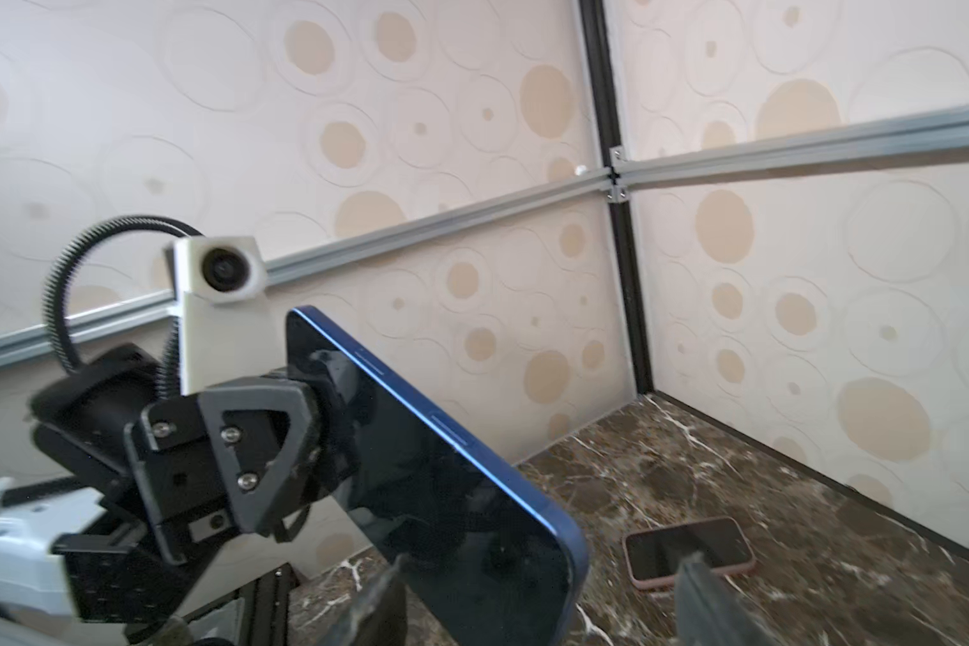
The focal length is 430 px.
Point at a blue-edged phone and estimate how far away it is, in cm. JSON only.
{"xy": [432, 495], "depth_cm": 13.1}
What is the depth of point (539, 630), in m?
0.116
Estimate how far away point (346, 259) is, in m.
0.612
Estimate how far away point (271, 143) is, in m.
0.564
